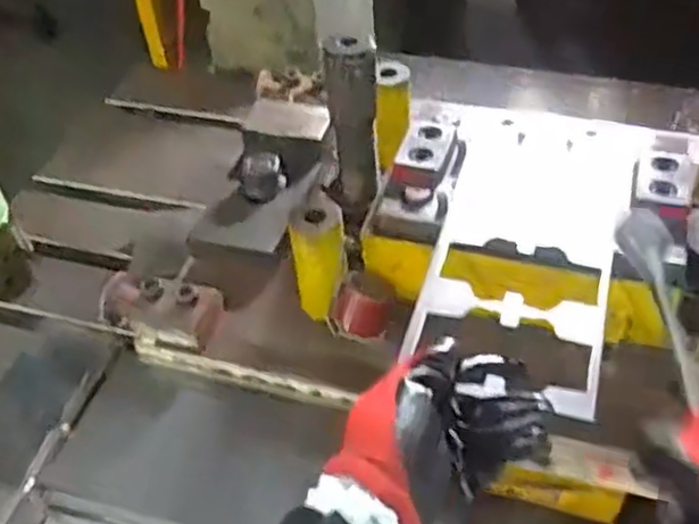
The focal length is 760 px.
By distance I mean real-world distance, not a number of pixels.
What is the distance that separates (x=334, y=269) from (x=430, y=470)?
21.5cm

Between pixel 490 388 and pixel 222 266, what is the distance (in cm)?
29.4

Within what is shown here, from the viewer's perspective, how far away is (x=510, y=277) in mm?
569

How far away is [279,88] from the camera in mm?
807

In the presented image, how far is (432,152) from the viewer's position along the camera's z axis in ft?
1.958

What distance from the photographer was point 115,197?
3.227 feet

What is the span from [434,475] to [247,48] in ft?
2.772

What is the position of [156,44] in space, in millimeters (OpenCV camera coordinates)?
(-327, -368, 1296)

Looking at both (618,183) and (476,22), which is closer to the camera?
(618,183)

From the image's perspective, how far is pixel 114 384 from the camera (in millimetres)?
591

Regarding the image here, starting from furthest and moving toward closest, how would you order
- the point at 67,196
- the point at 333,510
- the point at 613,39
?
the point at 613,39 > the point at 67,196 > the point at 333,510

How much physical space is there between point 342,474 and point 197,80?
0.956m

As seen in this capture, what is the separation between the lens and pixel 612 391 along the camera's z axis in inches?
21.57

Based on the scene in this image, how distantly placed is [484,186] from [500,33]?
1941mm

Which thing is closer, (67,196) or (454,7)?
(67,196)

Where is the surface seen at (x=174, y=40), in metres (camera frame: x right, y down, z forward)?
(-0.299, -0.378, 1.305)

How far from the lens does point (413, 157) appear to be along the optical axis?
1.958 ft

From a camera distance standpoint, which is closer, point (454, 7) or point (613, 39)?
point (613, 39)

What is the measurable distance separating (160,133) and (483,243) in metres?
0.701

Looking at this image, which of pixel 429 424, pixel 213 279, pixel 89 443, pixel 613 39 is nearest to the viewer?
pixel 429 424

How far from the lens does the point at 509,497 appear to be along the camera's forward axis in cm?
58.7

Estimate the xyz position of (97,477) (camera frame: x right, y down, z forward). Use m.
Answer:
(-0.184, 0.158, 0.556)

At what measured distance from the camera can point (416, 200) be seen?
574 mm
